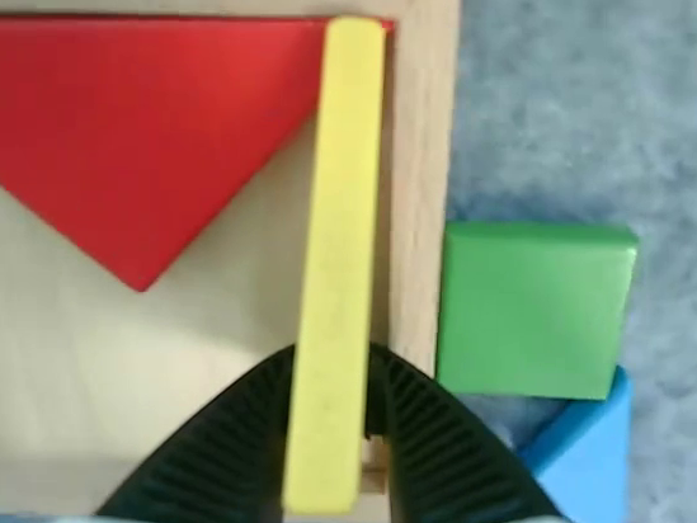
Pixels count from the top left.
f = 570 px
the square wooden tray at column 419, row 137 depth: 9.5cm
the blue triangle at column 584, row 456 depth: 11.9cm
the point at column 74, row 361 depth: 12.8cm
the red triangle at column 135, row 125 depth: 9.7cm
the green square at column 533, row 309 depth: 10.5cm
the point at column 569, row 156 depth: 10.3cm
